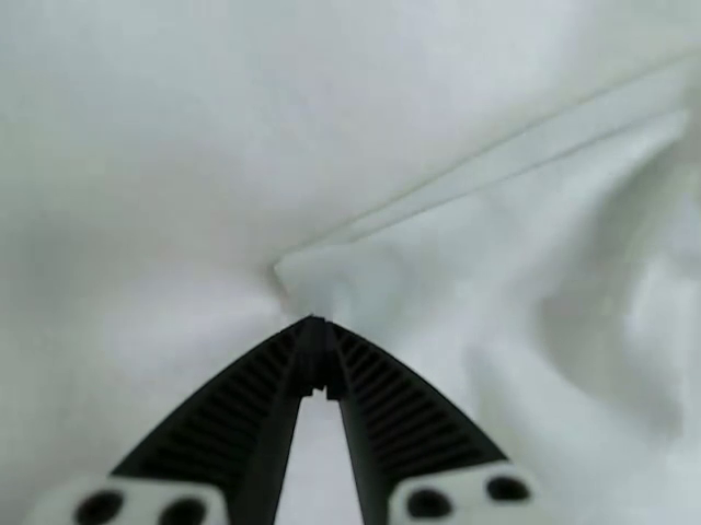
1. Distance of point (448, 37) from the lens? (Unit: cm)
Estimated at 10.7 centimetres.
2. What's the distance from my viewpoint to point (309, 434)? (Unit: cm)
The camera is 15.2 centimetres from point (309, 434).
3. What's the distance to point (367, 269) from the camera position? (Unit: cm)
Roughly 13.5 centimetres.
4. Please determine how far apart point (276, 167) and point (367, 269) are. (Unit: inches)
Looks like 1.5 inches.
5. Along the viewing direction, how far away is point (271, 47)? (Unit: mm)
The depth is 109 millimetres.
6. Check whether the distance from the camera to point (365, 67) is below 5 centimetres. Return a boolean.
false
